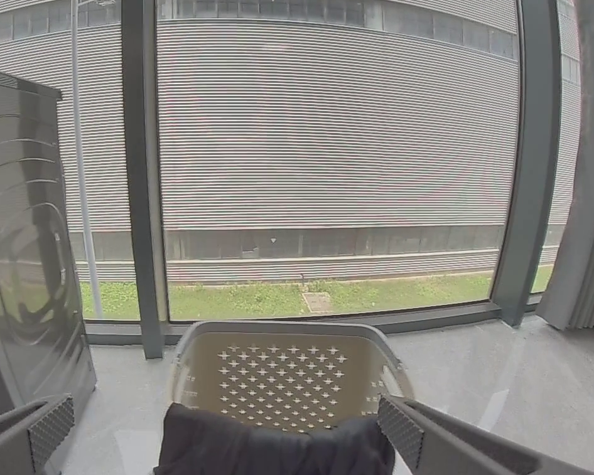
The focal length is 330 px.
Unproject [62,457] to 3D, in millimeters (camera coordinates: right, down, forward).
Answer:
(-501, 514, 525)

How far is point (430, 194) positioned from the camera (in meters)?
1.244

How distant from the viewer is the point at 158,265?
0.949 metres

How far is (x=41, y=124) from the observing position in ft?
1.685

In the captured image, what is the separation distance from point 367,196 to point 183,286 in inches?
28.65

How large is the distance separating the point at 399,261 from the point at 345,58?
76.8 cm

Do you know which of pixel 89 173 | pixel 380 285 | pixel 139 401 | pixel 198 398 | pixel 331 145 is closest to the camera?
pixel 198 398

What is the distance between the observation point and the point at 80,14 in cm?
74.1

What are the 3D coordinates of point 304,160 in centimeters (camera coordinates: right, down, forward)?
(3.0, -25.4, 107.7)

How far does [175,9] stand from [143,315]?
0.970 metres

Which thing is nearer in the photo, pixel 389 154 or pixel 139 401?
pixel 139 401

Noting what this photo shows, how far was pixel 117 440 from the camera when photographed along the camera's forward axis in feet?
2.118

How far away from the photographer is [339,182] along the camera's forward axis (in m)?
1.132

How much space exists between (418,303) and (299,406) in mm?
868

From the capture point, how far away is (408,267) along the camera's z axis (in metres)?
1.315

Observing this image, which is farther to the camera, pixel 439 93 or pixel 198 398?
pixel 439 93

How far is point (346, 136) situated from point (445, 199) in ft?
1.607

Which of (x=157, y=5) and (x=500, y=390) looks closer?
(x=157, y=5)

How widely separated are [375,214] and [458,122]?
0.485m

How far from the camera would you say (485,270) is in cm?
144.1

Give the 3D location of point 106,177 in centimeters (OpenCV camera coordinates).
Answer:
(-59.6, -19.6, 90.5)

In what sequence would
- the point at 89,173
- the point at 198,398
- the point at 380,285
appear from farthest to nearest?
1. the point at 380,285
2. the point at 89,173
3. the point at 198,398

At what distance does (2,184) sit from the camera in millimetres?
391
